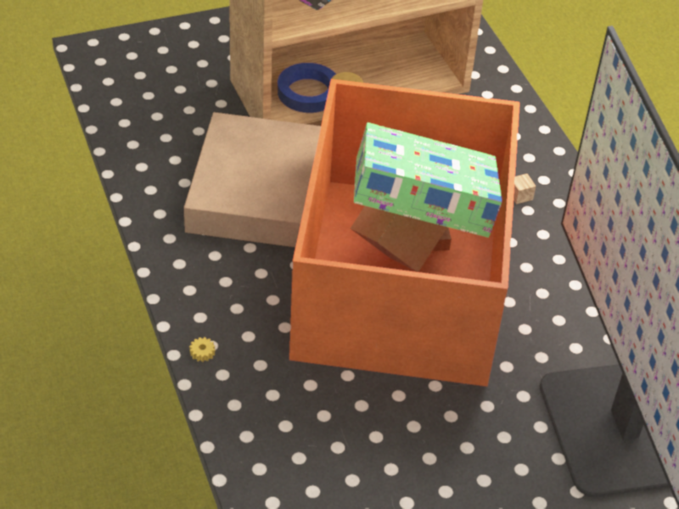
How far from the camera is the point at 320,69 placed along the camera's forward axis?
8.213 feet

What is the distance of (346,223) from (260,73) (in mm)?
294

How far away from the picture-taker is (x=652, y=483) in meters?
1.959

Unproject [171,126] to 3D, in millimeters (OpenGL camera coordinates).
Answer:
(-296, 224, -2436)

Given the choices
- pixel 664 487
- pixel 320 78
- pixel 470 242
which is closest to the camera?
pixel 664 487

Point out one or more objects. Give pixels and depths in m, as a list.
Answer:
- cube (523, 189): 2.325 m
- box (427, 180): 1.980 m

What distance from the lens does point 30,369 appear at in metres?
3.043

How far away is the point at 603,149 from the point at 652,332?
0.902 ft

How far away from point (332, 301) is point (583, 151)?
426 millimetres

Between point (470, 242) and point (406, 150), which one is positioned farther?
point (470, 242)

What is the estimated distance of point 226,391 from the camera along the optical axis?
2.045 m

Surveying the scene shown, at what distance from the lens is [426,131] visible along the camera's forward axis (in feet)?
7.366

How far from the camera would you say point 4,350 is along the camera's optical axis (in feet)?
10.088

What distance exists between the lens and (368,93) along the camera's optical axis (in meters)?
2.204

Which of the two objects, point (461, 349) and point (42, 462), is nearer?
point (461, 349)

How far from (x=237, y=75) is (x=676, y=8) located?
2.012m

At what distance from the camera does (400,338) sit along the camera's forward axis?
6.631 feet

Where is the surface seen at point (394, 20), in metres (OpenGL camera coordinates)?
(0.093, 0.396, -2.346)
